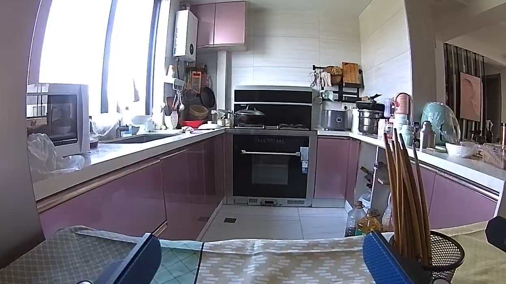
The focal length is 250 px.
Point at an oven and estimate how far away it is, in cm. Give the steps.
Location: (274, 163)
Edges: (232, 165), (314, 169)
Size in pixels = √((314 − 232)² + (169 − 165)²) = 82 px
Physical size ≈ 81.3 cm
Distance = focal length × physical size / size in pixels = 250 × 81.3 / 82 = 247.9 cm
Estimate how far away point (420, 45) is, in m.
1.51
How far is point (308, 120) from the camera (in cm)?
273.5
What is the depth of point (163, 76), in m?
2.16
